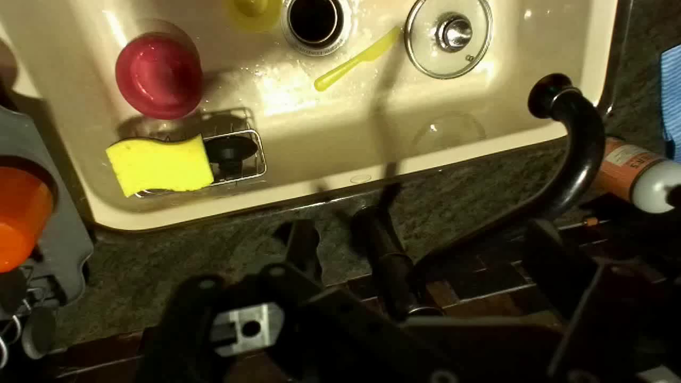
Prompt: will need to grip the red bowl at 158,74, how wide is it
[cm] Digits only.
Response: 13.0

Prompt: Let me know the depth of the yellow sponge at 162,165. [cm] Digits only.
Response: 51.3

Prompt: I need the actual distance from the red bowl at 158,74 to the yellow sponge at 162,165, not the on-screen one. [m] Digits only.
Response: 0.160

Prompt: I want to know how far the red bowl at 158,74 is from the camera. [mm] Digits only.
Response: 581

